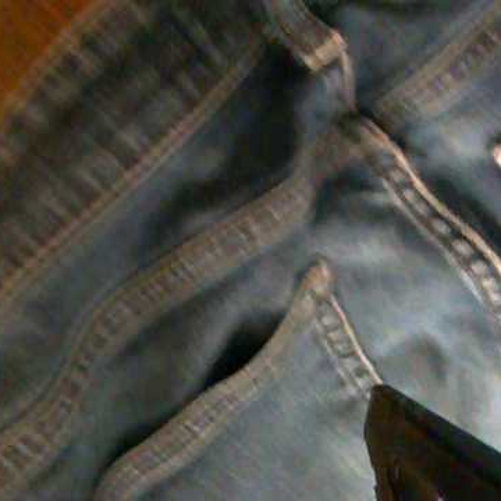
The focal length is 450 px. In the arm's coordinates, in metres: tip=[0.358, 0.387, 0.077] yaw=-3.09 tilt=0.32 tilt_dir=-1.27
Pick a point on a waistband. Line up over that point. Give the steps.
Waistband: pixel (86, 209)
Spot straight below the gripper: (193, 340)
Offset right in the picture ≈ -0.029 m
Offset up in the picture ≈ 0.041 m
Picture right, in the arm's axes = (cos(yaw), sin(yaw)) = (cos(-3.09), sin(-3.09)) = (-0.999, -0.052)
Picture up, in the arm's axes = (-sin(yaw), cos(yaw)) = (0.052, -0.999)
Move = offset right × picture right + offset up × picture up = -0.029 × (-0.999, -0.052) + 0.041 × (0.052, -0.999) = (0.031, -0.039) m
Goal = tip + move = (0.358, 0.387) + (0.031, -0.039) = (0.389, 0.348) m
Length of the move = √(0.031² + (-0.039)²) = 0.050 m
Lined up to begin with (within 0.02 m)? 0.050 ≥ 0.02, so no
